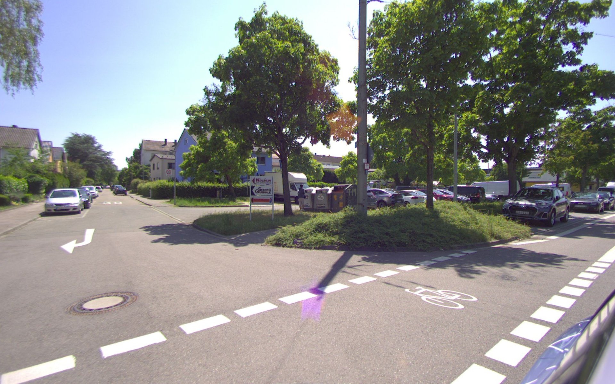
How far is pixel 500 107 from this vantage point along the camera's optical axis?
20.2 meters

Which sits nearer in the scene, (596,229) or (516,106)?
(596,229)

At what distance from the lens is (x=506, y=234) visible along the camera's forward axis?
9.96 m

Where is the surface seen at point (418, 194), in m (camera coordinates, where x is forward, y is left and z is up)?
(24.11, -8.71, -0.44)

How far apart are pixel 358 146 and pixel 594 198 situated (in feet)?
69.6

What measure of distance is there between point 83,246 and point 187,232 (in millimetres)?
3248

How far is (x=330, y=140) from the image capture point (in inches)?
763

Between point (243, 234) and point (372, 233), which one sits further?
point (243, 234)

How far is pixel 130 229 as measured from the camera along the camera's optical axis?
1162 centimetres

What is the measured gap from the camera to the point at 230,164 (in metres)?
29.5

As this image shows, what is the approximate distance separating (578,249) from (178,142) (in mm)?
52990

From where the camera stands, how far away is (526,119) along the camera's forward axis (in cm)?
1874

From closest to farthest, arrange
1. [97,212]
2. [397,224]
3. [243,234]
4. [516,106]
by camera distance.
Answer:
[397,224]
[243,234]
[516,106]
[97,212]

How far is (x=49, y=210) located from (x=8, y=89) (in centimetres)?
808

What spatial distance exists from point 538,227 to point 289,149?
1156 centimetres

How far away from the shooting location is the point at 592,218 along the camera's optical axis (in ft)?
55.5

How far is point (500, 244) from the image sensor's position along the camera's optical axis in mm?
9128

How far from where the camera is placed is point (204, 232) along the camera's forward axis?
36.7 ft

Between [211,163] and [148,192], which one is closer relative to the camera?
[211,163]

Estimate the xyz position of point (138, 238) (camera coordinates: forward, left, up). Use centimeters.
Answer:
(961, 497, -147)

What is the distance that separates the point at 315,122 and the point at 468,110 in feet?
30.4

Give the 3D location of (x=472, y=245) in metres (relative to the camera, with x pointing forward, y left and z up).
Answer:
(8.55, -4.54, -1.49)

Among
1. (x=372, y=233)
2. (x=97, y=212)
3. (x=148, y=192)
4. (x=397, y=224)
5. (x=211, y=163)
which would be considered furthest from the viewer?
(x=148, y=192)
